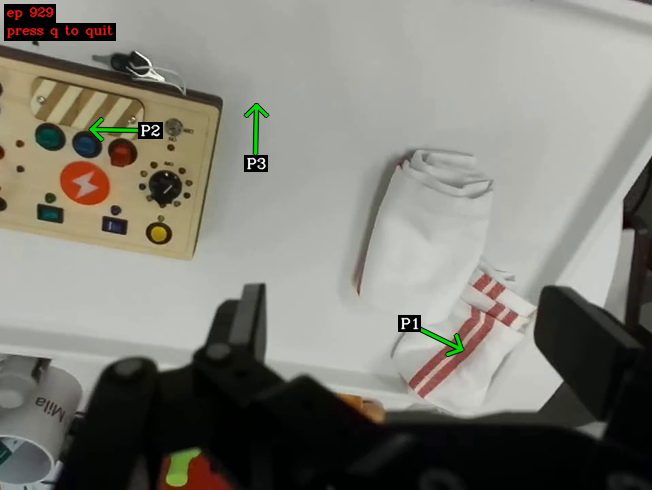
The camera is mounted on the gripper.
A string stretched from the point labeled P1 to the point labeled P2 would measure 0.435 m.
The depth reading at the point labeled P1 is 0.566 m.
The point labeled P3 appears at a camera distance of 0.423 m.
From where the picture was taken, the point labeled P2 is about 0.386 m away.
